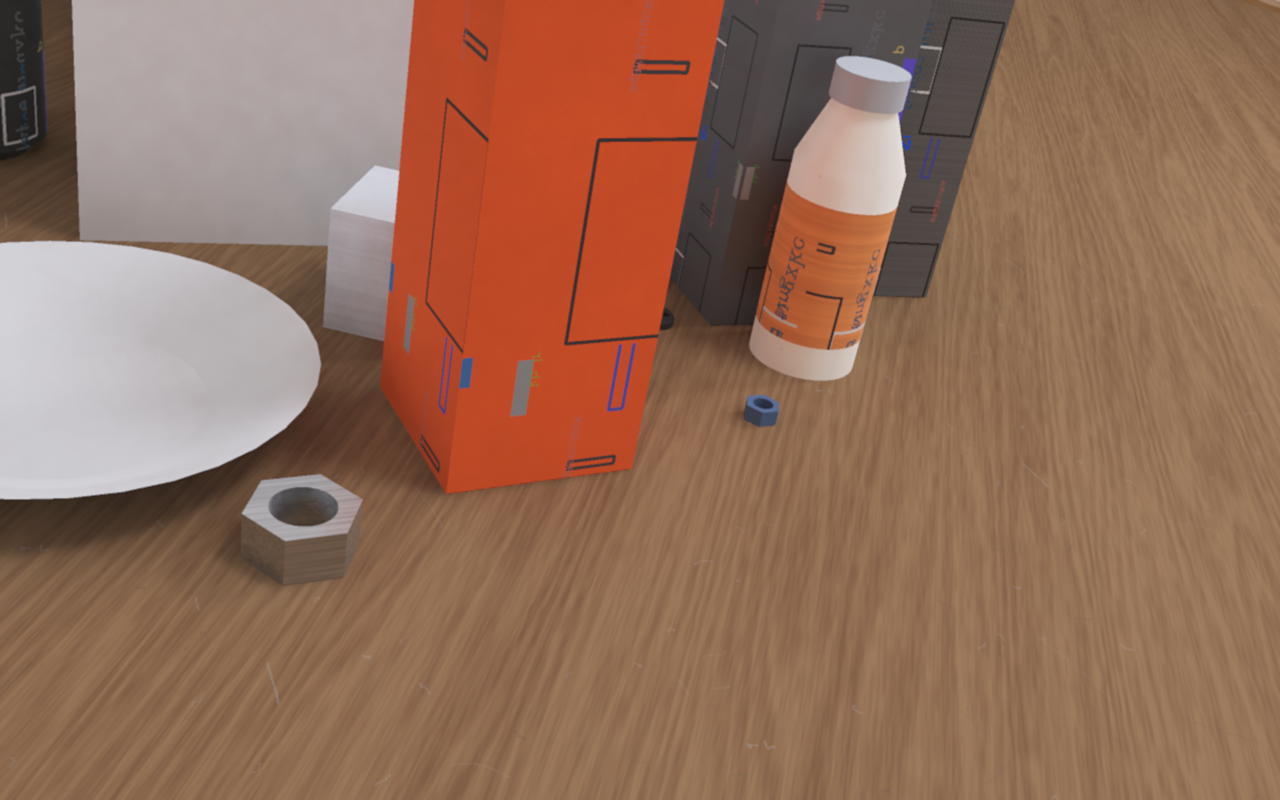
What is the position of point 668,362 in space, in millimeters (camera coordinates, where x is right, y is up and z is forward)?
(12, 16, 584)

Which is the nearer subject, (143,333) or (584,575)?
(584,575)

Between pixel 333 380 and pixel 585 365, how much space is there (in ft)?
0.365

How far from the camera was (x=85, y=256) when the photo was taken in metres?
0.534

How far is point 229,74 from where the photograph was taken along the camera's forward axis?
1.879ft

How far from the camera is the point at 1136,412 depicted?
2.025 feet

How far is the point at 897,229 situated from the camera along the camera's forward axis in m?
0.662

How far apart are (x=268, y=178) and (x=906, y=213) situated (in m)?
0.292

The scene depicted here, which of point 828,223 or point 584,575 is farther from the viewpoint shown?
point 828,223

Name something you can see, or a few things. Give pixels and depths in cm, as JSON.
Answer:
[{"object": "bottle", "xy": [834, 225], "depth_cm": 55.7}]

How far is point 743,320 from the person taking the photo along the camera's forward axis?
2.050 feet

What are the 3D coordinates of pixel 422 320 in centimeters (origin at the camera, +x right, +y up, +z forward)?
(-7.4, 2.7, 47.7)

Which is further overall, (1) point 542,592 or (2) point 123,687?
(1) point 542,592

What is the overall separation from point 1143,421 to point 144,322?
0.418 metres

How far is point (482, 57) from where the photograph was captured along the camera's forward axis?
16.09 inches

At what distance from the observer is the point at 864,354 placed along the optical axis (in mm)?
622

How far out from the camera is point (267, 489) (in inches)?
16.93

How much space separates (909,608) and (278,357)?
23.8 cm
